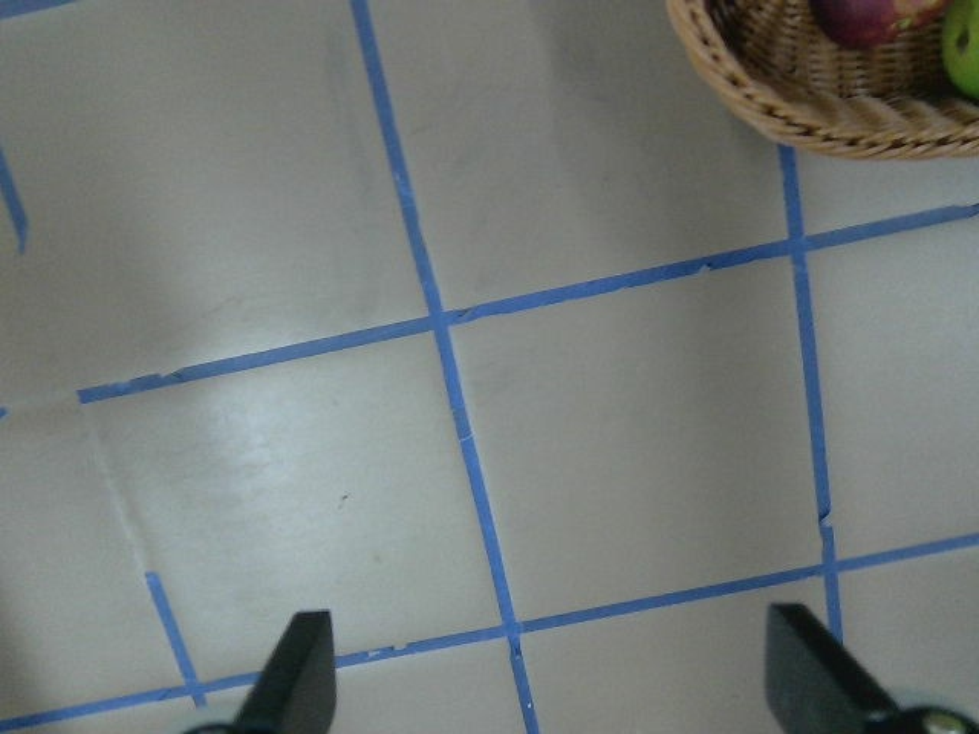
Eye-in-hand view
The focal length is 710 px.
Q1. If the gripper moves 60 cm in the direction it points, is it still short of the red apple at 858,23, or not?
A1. no

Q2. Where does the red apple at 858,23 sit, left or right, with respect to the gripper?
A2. right

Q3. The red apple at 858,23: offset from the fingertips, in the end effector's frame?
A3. right: 19.8 cm, up: 23.1 cm, forward: 27.7 cm

